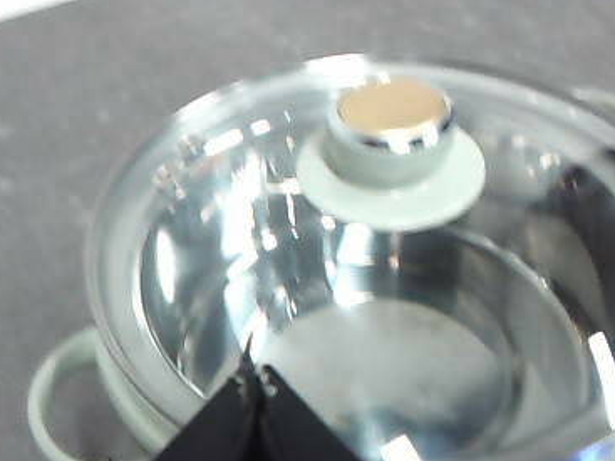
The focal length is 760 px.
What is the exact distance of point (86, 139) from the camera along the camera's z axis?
0.594 m

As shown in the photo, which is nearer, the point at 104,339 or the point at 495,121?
the point at 104,339

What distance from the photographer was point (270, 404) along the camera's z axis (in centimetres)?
11.3

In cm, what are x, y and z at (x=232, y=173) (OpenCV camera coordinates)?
(-3.7, -2.8, 37.0)

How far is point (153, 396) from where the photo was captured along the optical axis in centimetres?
25.8

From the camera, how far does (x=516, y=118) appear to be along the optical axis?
0.376 metres

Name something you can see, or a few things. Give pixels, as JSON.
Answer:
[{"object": "lid", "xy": [394, 255]}]

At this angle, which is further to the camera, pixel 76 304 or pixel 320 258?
pixel 76 304

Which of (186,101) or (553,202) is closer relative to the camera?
(553,202)

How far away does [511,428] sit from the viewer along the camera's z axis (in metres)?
0.355

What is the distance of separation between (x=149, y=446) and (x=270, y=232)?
15.5 cm

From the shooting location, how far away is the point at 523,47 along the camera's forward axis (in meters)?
0.646

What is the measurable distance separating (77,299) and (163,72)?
10.13 inches

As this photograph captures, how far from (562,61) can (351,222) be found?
0.426 metres

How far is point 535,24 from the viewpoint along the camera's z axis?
2.201 ft

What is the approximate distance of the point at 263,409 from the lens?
0.366 feet

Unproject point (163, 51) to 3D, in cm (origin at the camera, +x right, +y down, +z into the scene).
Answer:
(-13.0, -16.2, 68.3)

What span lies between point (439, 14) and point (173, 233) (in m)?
0.441
